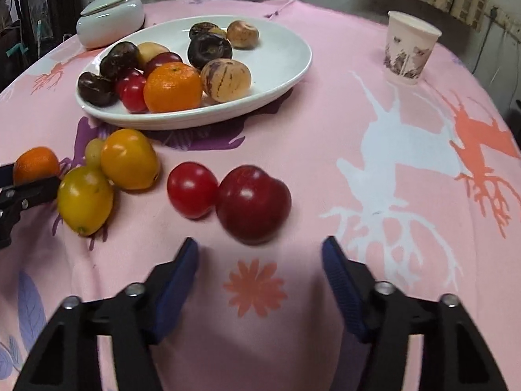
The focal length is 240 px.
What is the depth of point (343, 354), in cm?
9.5
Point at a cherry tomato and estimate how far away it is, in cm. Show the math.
Position in the image: (193, 186)
Edge pixels: (186, 218), (196, 163)
Apparent size = sqrt((196 - 186)**2 + (218 - 163)**2) = 56 px
Actual size ~ 3.2 cm
Depth = focal length * actual size / apparent size = 240 * 3.2 / 56 = 13.7 cm
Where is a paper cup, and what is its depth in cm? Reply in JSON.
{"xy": [411, 38], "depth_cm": 20.4}
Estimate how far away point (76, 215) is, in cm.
10.7
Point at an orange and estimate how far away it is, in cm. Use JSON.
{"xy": [173, 86], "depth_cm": 15.6}
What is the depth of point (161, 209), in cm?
14.3
